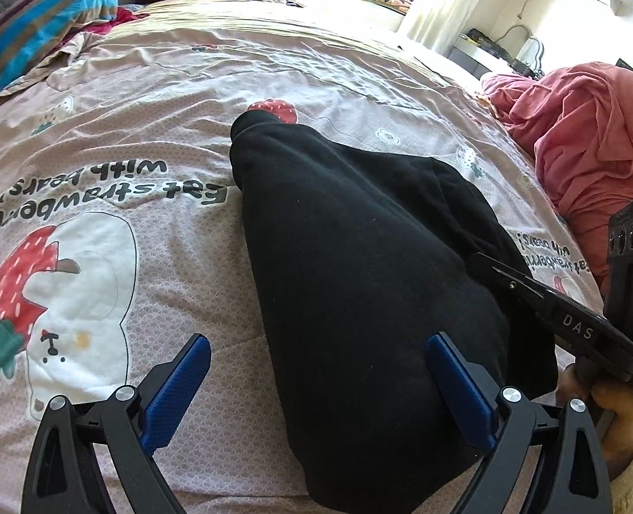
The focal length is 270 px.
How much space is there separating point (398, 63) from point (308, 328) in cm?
66.0

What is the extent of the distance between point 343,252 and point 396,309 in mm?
34

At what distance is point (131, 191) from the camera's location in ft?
0.555

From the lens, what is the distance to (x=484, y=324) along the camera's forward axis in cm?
11.9

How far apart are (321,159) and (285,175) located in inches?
1.38

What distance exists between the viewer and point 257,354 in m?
0.139

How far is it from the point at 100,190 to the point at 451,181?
0.280 meters

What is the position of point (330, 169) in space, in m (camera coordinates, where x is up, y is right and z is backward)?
(0.055, 0.009, -0.166)

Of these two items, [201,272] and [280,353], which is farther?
[201,272]

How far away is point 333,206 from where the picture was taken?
0.138m

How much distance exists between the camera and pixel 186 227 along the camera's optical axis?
0.554ft

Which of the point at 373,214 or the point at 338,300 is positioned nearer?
the point at 338,300

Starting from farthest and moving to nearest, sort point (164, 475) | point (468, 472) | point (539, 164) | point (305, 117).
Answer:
point (539, 164), point (305, 117), point (468, 472), point (164, 475)

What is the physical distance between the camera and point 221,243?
170 millimetres

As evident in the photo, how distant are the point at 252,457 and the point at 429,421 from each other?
0.085 meters

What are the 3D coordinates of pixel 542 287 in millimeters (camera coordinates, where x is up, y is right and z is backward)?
(-18, 140, -127)

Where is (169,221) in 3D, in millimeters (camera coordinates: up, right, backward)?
(25, -101, -167)

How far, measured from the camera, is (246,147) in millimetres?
170

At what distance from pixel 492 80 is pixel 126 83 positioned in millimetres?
1205

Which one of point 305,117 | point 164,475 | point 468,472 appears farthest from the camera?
point 305,117

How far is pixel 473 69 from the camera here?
1.987 metres

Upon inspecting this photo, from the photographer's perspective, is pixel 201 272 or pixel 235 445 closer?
pixel 235 445

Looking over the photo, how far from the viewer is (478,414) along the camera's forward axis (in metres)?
0.061
